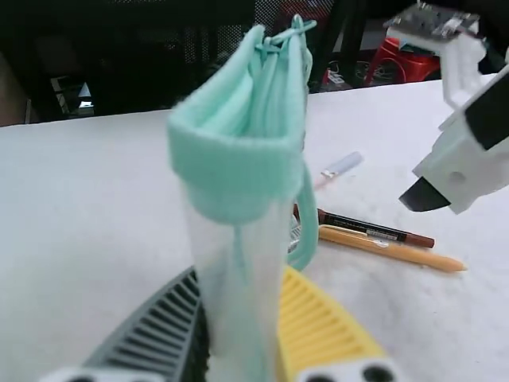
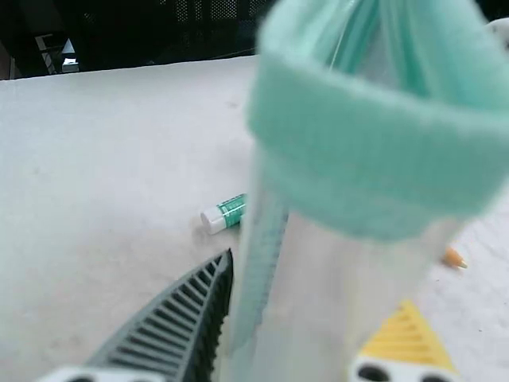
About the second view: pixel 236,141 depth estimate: 37 cm.
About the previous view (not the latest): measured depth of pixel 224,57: 59 cm.
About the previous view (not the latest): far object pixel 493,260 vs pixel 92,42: Pixel 92,42.
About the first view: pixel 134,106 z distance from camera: 65 cm.
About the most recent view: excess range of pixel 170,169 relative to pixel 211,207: 5 cm.
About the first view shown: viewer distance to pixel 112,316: 27 cm.
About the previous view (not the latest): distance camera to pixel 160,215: 34 cm.
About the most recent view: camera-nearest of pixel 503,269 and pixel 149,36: Pixel 503,269.
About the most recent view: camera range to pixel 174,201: 31 cm.
